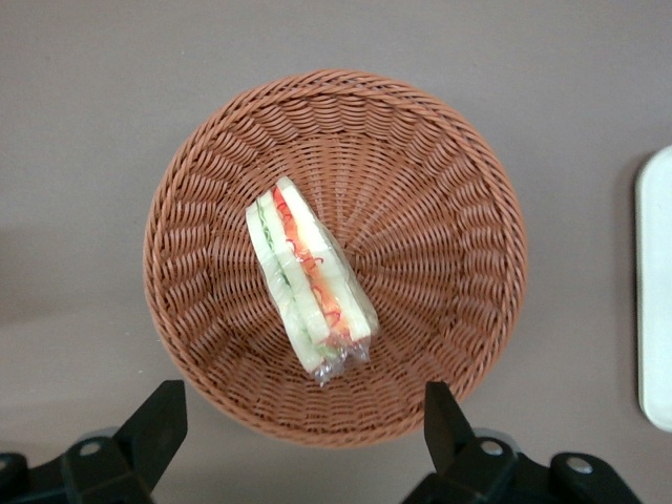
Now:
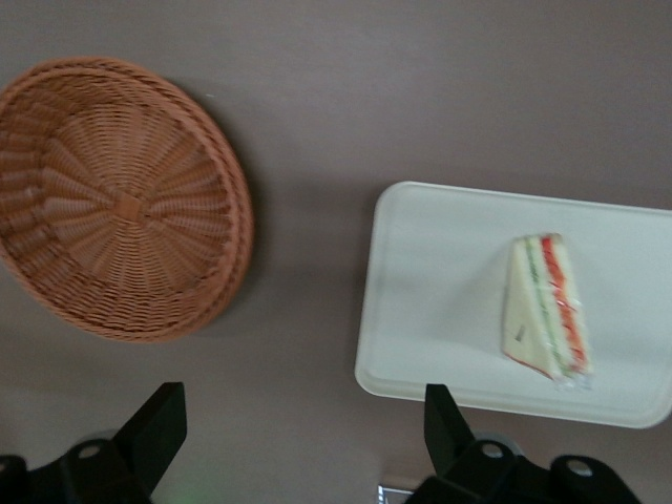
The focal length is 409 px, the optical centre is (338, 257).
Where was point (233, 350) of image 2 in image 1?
[473, 421]
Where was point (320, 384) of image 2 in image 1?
[591, 438]
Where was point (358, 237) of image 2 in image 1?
[614, 234]
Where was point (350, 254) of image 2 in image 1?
[607, 257]
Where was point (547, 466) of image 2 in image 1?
on the gripper
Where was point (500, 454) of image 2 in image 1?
on the gripper
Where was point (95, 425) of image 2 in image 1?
out of view
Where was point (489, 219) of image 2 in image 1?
out of view
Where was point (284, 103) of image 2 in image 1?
[505, 92]
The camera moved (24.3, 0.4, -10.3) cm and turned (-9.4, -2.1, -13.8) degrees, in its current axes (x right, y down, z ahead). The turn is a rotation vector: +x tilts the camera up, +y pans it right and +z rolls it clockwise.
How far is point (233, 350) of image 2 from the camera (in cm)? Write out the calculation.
In image 1: (473, 421)
Lens distortion: small
With the camera's turn undone = (473, 421) rotated by (9.4, 2.1, 13.8) degrees = (448, 377)
Parallax in x = 448 - 233 = 215 px
Pixels from centre = 448 - 338 = 110 px
Depth = (focal length · move right - pixels from centre · move ahead) / parallax = (409 · 24.3 - 110 · (-10.3)) / 215 = (9938.7 - (-1133)) / 215 = 11071.7 / 215 = 51.5 cm
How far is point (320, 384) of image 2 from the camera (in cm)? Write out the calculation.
In image 1: (591, 438)
Lens distortion: small
With the camera's turn undone = (591, 438) rotated by (9.4, 2.1, 13.8) degrees = (553, 419)
Parallax in x = 553 - 320 = 233 px
Pixels from centre = 553 - 338 = 215 px
Depth = (focal length · move right - pixels from centre · move ahead) / parallax = (409 · 24.3 - 215 · (-10.3)) / 233 = (9938.7 - (-2214.5)) / 233 = 12153.2 / 233 = 52.2 cm
